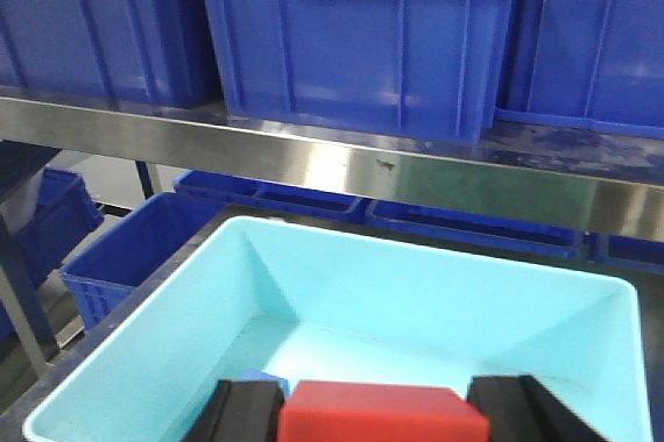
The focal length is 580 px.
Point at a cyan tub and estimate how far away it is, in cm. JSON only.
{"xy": [385, 291], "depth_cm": 46.9}
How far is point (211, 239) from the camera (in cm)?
45.0
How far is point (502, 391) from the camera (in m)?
0.104
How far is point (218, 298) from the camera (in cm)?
46.5
